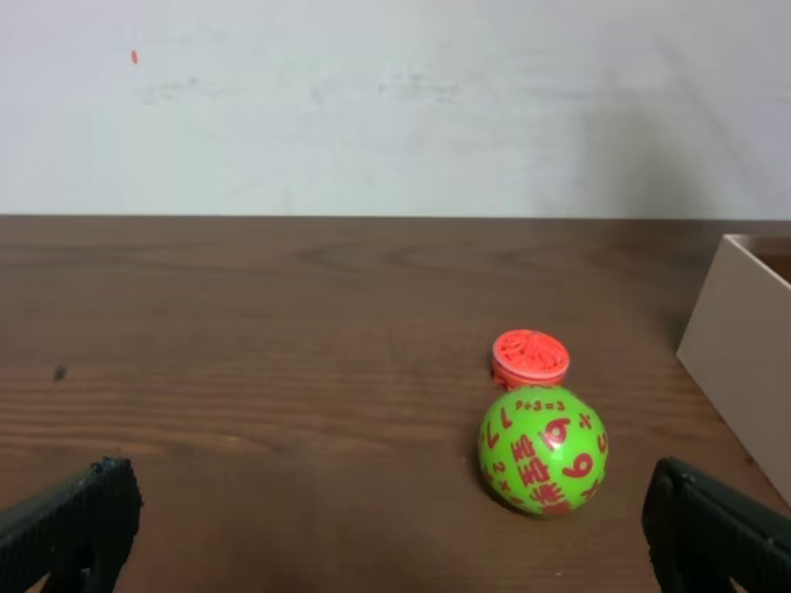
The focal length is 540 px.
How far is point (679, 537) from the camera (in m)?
0.09
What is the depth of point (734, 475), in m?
0.32
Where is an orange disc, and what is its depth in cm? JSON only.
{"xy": [531, 354], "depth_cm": 36.7}
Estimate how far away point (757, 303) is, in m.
0.32
